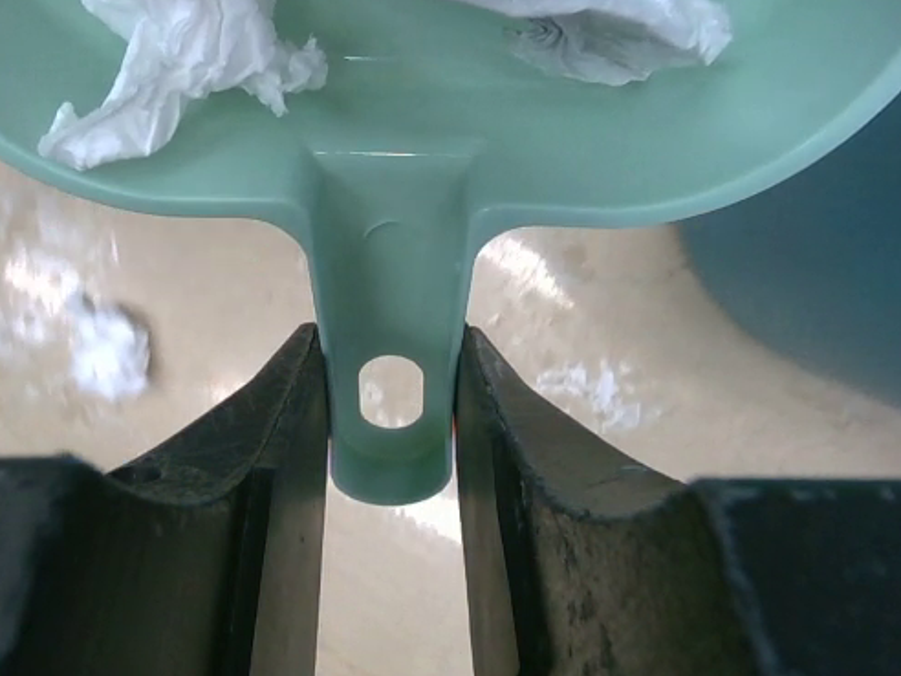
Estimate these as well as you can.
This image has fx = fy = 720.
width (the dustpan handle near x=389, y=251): 2.4 cm.
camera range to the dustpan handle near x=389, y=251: 11.8 cm.
